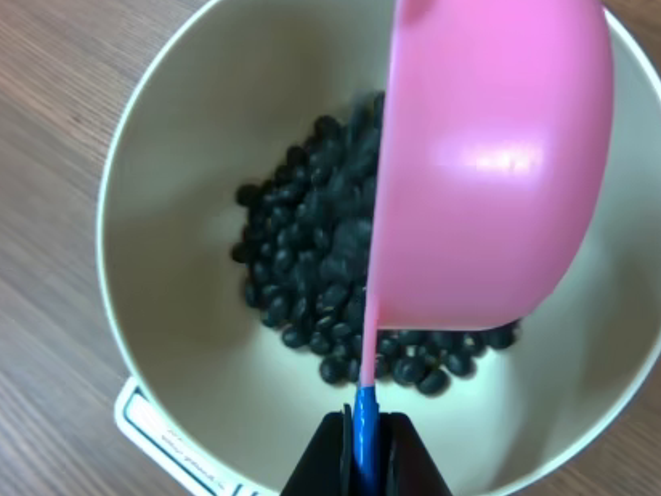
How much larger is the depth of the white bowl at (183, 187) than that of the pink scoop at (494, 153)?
109 mm

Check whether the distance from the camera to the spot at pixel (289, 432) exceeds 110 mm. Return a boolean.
True

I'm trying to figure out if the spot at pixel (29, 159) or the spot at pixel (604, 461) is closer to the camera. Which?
The spot at pixel (604, 461)

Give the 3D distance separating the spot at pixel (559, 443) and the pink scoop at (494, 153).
84 mm

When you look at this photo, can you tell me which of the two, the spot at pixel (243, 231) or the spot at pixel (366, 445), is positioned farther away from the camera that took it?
The spot at pixel (243, 231)

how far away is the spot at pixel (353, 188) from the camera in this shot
194 mm

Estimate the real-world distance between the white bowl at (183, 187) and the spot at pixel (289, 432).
93 mm

